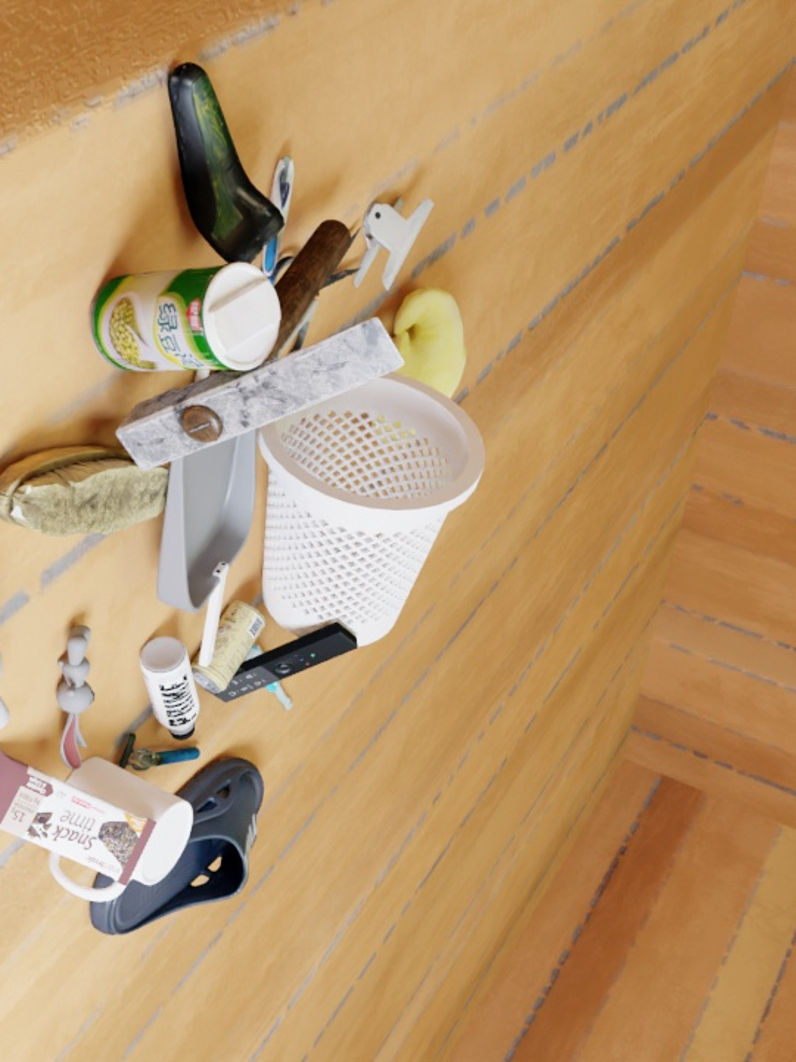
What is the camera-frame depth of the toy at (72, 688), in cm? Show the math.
Edges: (75, 624), (74, 769)
Actual size parallel to the image plane ≈ 11.2 cm
Size in the image = √((75 − 74)² + (769 − 624)²) = 145 px
Focal length ≈ 1350 px
Depth = focal length × actual size ÷ size in the image = 1350 × 11.2 ÷ 145 = 104.3 cm
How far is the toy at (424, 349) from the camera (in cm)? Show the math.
Edges: (427, 286), (440, 396)
Actual size parallel to the image plane ≈ 11.2 cm
Size in the image = √((440 − 427)² + (396 − 286)²) = 111 px
Depth = focal length × actual size ÷ size in the image = 1350 × 11.2 ÷ 111 = 136.2 cm
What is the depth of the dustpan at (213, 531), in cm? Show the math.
Edges: (238, 436), (213, 632)
Actual size parallel to the image plane ≈ 16.2 cm
Size in the image = √((238 − 213)² + (632 − 436)²) = 198 px
Depth = focal length × actual size ÷ size in the image = 1350 × 16.2 ÷ 198 = 110.5 cm
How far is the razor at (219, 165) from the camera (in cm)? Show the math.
Edges: (169, 71), (263, 249)
Actual size parallel to the image plane ≈ 14.1 cm
Size in the image = √((263 − 169)² + (249 − 71)²) = 201 px
Depth = focal length × actual size ÷ size in the image = 1350 × 14.1 ÷ 201 = 94.7 cm
